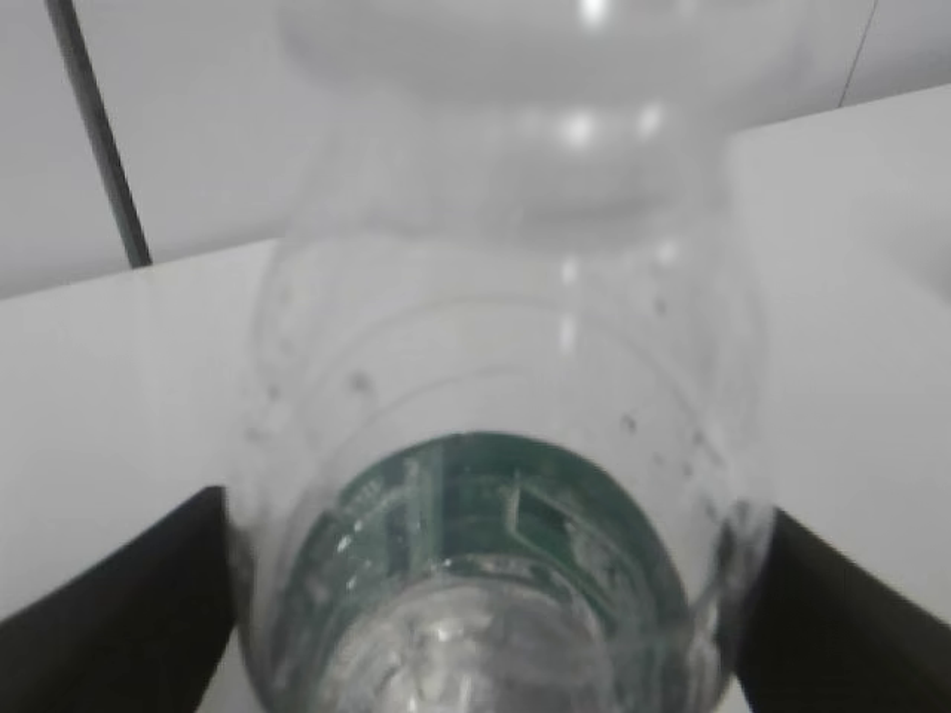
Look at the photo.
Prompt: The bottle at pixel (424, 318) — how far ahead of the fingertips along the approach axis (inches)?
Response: About 6.1 in along the axis.

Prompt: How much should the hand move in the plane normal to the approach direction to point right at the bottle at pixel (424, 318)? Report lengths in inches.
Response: The gripper should go 0.9 in to the left and 0.8 in down.

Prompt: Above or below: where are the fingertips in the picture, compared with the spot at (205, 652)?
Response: The fingertips appear above the spot at (205, 652) in the picture.

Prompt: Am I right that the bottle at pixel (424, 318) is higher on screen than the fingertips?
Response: Yes.

